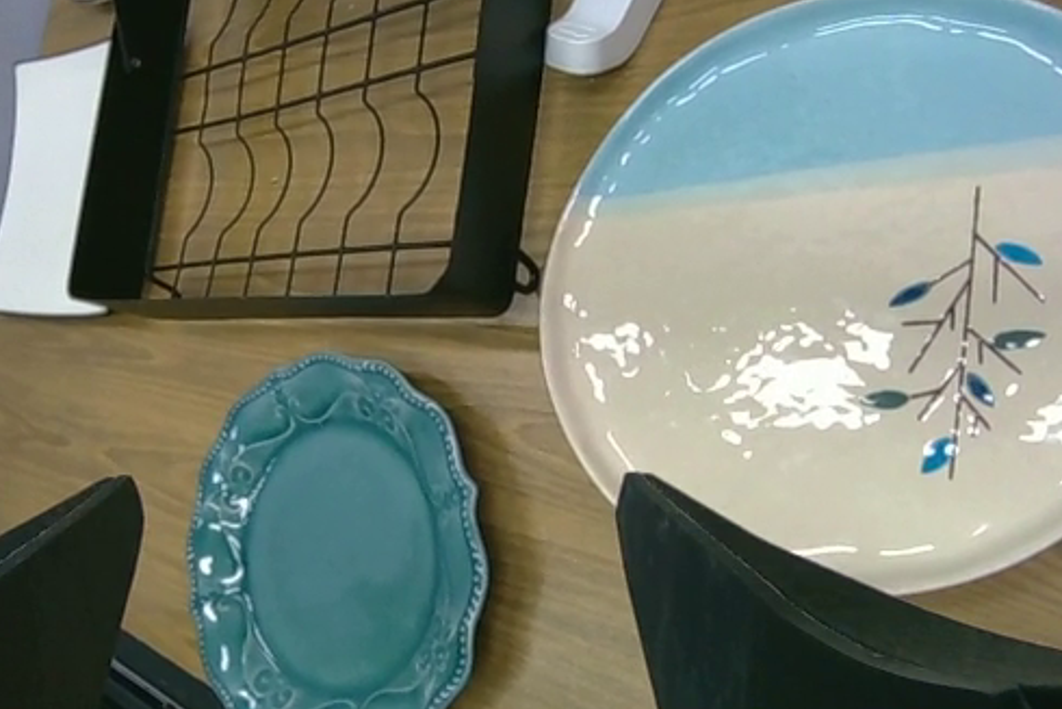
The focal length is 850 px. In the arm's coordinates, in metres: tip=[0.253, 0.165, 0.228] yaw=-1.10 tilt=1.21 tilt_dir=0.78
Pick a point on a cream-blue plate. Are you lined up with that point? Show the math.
Cream-blue plate: pixel (859, 269)
Spot straight below the gripper: (749, 532)
Offset right in the picture ≈ 0.046 m
Offset up in the picture ≈ 0.086 m
Picture right, in the arm's axes = (cos(yaw), sin(yaw)) = (cos(-1.10), sin(-1.10)) = (0.454, -0.891)
Picture up, in the arm's axes = (-sin(yaw), cos(yaw)) = (0.891, 0.454)
Move = offset right · picture right + offset up · picture up = 0.046 · (0.454, -0.891) + 0.086 · (0.891, 0.454) = (0.098, -0.002) m
Goal = tip + move = (0.253, 0.165) + (0.098, -0.002) = (0.351, 0.163) m
Length of the move = √(0.098² + (-0.002)²) = 0.098 m
Lined up (within 0.02 m)? 0.098 ≥ 0.02, so no
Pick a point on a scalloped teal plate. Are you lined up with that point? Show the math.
Scalloped teal plate: pixel (339, 584)
Spot straight below the gripper: (749, 532)
Offset right in the picture ≈ -0.208 m
Offset up in the picture ≈ -0.016 m
Picture right, in the arm's axes = (cos(yaw), sin(yaw)) = (cos(-1.10), sin(-1.10)) = (0.454, -0.891)
Picture up, in the arm's axes = (-sin(yaw), cos(yaw)) = (0.891, 0.454)
Move = offset right · picture right + offset up · picture up = -0.208 · (0.454, -0.891) + (-0.016) · (0.891, 0.454) = (-0.109, 0.178) m
Goal = tip + move = (0.253, 0.165) + (-0.109, 0.178) = (0.144, 0.343) m
Length of the move = √((-0.109)² + 0.178²) = 0.209 m
Lined up (within 0.02 m)? 0.209 ≥ 0.02, so no
